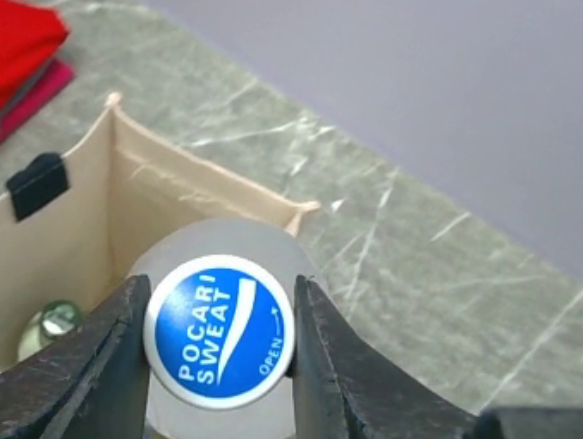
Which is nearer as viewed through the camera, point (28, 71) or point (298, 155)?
point (28, 71)

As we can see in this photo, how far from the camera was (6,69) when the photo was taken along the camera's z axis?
2.087 feet

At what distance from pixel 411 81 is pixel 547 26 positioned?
14.6 cm

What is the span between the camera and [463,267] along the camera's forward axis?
72.7 centimetres

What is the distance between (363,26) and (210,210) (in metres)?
0.33

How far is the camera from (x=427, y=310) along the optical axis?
0.69 metres

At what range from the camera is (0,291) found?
417 millimetres

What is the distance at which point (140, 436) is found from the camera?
0.413 ft

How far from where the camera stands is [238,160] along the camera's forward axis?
0.72 m

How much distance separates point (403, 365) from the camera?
0.66 metres

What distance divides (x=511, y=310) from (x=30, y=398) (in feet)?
2.27

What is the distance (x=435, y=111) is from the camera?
697 millimetres

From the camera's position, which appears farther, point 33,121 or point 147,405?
point 33,121

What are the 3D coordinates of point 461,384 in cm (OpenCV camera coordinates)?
(16.2, 15.8, 66.2)

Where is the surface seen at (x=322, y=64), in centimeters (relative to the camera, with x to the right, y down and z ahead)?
(3.2, -16.6, 72.8)

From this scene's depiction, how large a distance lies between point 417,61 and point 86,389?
2.049 feet

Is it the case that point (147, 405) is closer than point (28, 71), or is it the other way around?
point (147, 405)
